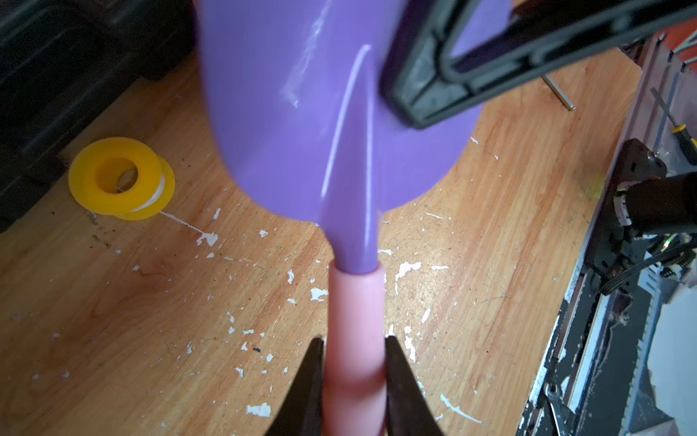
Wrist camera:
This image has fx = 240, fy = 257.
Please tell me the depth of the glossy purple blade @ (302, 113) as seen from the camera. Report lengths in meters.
0.056 m
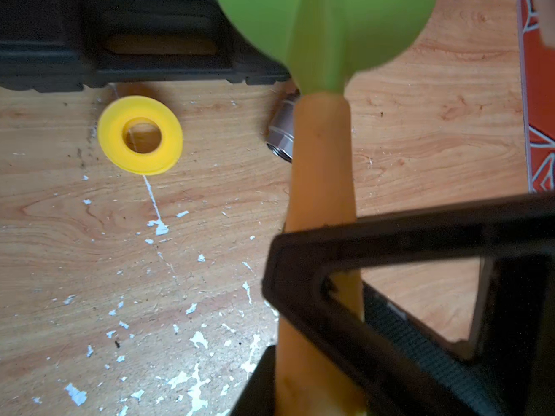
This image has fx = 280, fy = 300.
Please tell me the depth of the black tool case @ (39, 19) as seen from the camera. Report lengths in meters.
0.187 m
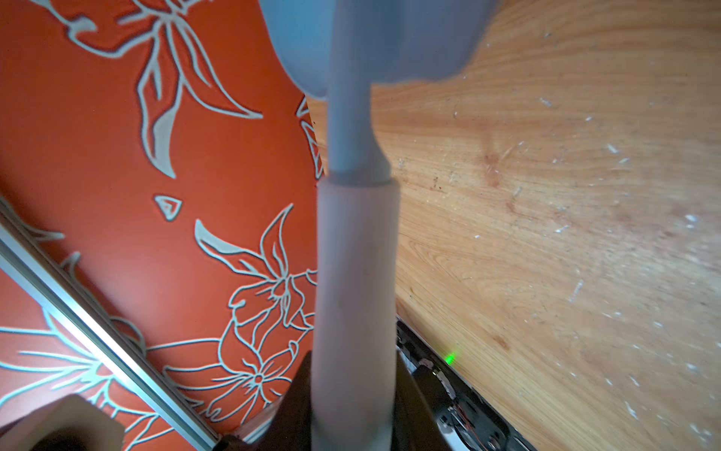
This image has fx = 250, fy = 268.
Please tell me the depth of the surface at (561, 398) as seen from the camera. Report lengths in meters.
0.216 m
